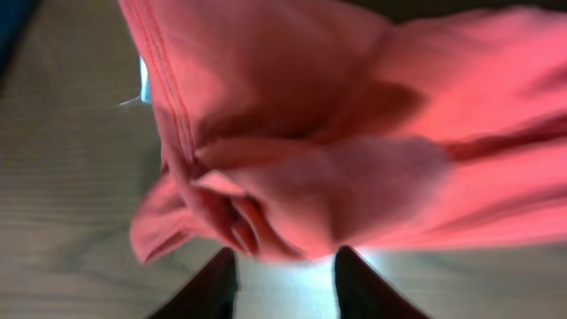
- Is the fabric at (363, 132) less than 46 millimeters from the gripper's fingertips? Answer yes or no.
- no
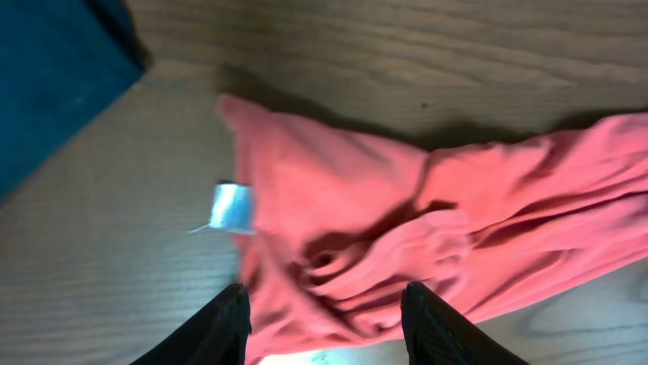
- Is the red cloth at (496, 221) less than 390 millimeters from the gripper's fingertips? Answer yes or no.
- yes
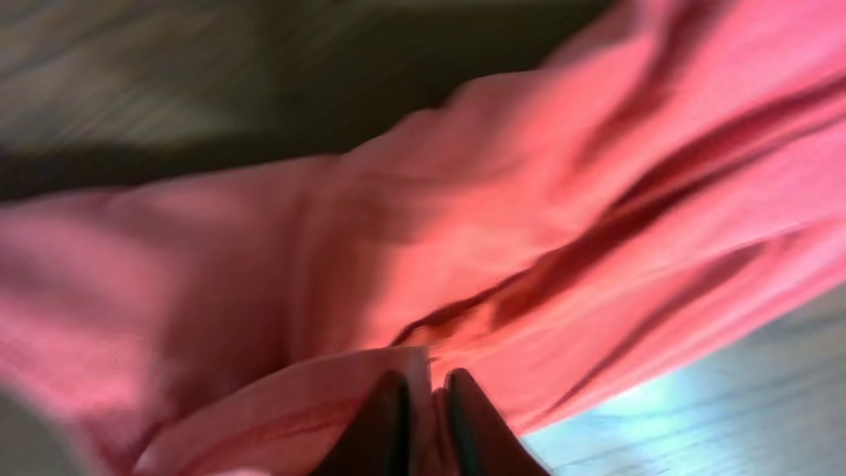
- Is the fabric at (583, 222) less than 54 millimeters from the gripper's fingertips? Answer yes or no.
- no
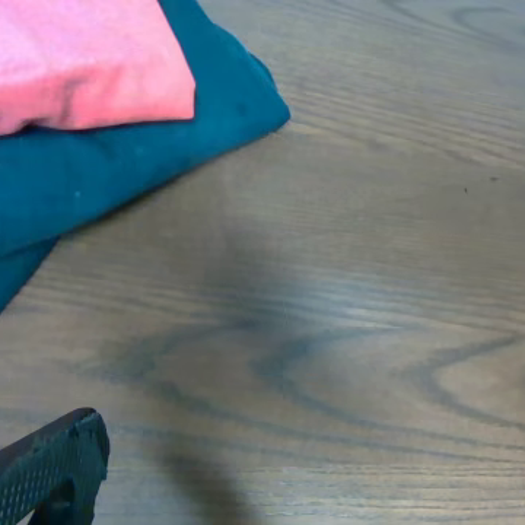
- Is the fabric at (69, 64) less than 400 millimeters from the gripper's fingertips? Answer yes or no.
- yes
